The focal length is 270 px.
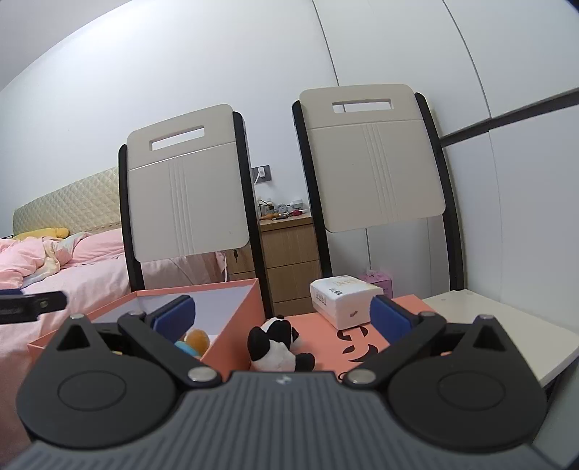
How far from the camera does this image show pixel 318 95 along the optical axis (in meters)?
0.561

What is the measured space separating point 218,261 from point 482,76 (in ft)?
3.982

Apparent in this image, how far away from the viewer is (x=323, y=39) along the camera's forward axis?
53.37 inches

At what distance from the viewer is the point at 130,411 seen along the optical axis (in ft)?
0.121

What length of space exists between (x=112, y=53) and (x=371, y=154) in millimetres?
2082

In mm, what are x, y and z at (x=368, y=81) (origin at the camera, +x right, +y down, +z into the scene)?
(359, -625, 942)

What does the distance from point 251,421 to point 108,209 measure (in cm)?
165.0

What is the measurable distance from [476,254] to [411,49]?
1.836 ft

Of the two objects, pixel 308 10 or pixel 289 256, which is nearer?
pixel 289 256

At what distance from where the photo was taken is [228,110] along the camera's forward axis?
1.885ft

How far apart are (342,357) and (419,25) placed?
75.7 cm

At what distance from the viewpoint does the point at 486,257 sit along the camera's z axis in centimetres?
44.6

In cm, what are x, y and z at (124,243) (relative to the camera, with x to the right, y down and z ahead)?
(-38.0, 2.4, 58.0)

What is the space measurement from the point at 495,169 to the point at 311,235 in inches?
28.40

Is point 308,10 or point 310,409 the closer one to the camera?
point 310,409

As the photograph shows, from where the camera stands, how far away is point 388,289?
3.752ft

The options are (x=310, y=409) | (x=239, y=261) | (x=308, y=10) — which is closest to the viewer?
(x=310, y=409)

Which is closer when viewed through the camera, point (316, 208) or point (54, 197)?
point (316, 208)

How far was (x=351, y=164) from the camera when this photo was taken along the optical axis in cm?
55.1

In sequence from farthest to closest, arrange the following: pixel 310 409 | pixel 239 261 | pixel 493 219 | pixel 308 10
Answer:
pixel 308 10
pixel 239 261
pixel 493 219
pixel 310 409

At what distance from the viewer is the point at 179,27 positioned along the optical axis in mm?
1385

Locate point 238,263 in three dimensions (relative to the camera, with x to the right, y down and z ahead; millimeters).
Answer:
(-160, 115, 1021)

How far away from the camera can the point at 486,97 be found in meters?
0.349
